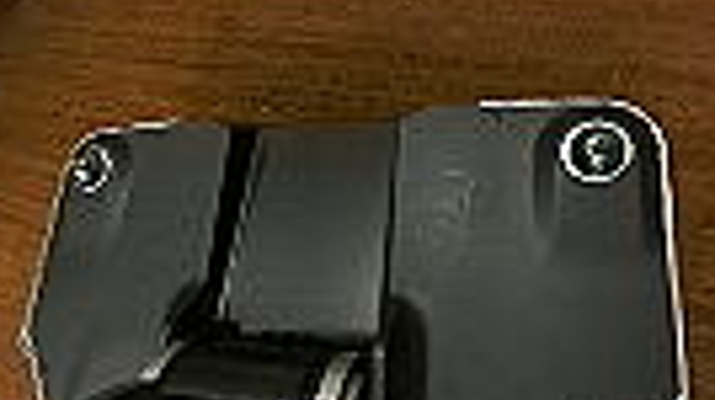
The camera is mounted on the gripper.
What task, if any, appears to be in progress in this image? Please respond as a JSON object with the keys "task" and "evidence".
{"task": "unclear", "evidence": "Only a dark device with two visible round fasteners is seen against a brown wood-grain surface, and no object is visibly being handled."}

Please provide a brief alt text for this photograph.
Dark grey device against brown wood grain

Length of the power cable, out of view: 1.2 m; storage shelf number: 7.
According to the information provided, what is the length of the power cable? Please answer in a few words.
1.2 m

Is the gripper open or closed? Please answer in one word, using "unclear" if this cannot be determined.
Unclear

Between the point at (232, 194) and the brown wood-grain floor seen at (317, 45), how much farther out is the latter, in mm? Number only.
280

How long would a straight line from the brown wood-grain floor seen at (317, 45) to the point at (232, 194) be, in mm? Number only.
382

